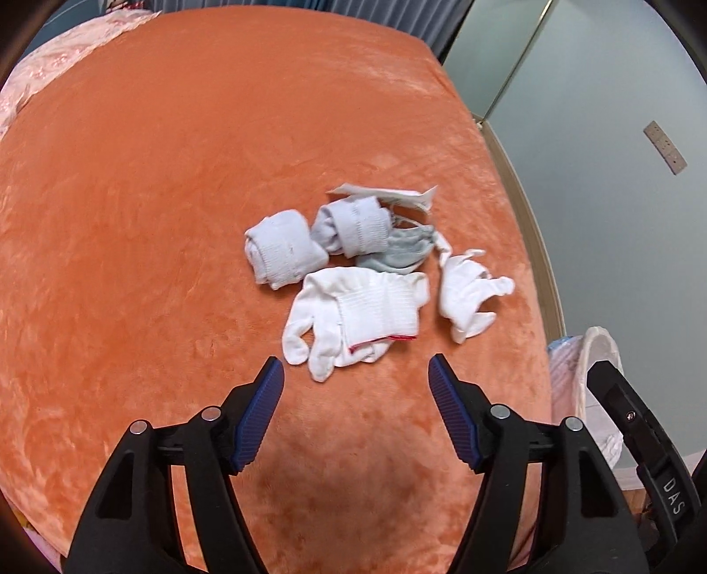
From where this photo was taken, how far away is point (448, 309)? Reply in plain English. Around 22.0 cm.
Need depth of point (492, 121) from the camera. Reply in plain English. Approximately 149.7 cm.
Is point (234, 71) further back in the scene than point (251, 258)? yes
Looking at this photo, what's the depth of point (417, 400)? Reply in plain English. Looks like 20.9 cm.
what is distance of point (422, 66) to the camera
Reply in plain English. Point (422, 66) sits about 58.5 cm away.
